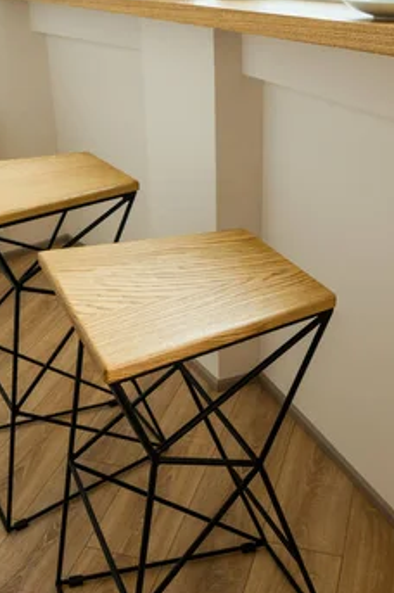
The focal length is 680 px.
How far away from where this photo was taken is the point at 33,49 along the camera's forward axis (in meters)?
2.78

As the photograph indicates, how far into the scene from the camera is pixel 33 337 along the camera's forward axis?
2.37 m

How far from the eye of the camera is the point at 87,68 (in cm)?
259

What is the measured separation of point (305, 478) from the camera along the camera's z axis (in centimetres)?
170

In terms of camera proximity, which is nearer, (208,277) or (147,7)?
(208,277)

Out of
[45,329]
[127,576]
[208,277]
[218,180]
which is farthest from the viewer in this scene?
[45,329]

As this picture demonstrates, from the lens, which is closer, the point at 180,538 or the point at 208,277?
the point at 208,277

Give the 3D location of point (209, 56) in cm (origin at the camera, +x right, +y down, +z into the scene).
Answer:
(3, -58, 166)

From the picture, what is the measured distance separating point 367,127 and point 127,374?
822 mm

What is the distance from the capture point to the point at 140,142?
2367 millimetres

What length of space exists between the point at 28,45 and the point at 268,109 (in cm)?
145

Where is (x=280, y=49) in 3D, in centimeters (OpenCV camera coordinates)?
(19, -56, 154)

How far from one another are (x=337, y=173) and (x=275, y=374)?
69 centimetres

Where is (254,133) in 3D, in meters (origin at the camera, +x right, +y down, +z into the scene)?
(0.15, -0.42, 1.76)

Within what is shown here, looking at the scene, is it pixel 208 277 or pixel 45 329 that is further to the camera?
pixel 45 329

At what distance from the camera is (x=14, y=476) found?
1.74m

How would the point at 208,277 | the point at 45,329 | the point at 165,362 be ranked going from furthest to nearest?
1. the point at 45,329
2. the point at 208,277
3. the point at 165,362

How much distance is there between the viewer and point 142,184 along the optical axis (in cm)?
241

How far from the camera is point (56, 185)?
151 centimetres

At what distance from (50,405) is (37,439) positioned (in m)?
0.15

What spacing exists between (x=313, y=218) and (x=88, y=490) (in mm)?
850

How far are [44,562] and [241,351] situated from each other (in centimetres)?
81

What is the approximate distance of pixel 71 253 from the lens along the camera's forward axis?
3.87 ft
